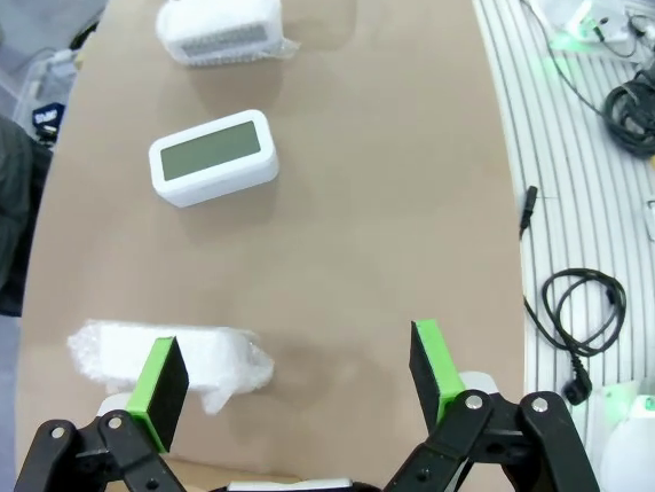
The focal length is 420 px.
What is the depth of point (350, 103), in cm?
48.2
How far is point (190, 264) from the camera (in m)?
0.448
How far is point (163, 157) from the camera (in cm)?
43.9
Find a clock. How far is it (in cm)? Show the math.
Location: (214, 158)
Edges: (151, 177), (273, 141)
Span in the image = sqrt((273 - 151)^2 + (177 - 141)^2) = 127 px
True span ≈ 13.8 cm
Distance = focal length * true span / span in the image = 420 * 13.8 / 127 = 45.6 cm
